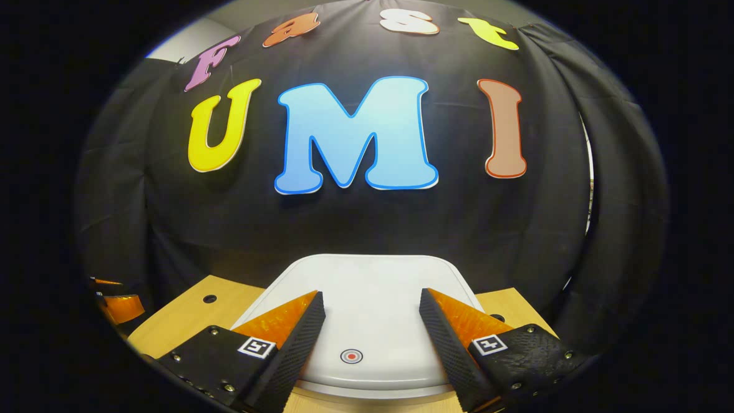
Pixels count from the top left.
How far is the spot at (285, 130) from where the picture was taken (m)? 0.417 meters.
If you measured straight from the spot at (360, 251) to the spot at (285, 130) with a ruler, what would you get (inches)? 14.4 inches.
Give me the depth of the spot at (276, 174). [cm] 44.3 centimeters.
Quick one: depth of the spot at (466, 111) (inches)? 14.6 inches.
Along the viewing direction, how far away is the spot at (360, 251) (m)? 0.472 meters.
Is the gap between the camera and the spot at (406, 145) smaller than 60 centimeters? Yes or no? Yes.
